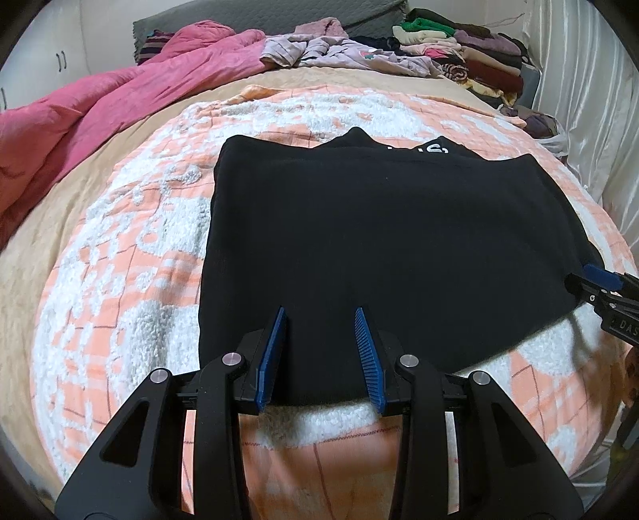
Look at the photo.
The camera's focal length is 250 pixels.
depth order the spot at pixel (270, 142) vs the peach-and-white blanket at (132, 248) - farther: spot at pixel (270, 142)
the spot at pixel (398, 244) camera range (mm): 155
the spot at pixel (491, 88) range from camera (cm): 107
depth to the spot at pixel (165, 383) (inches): 2
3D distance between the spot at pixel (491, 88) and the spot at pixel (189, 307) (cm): 195
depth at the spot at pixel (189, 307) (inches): 6
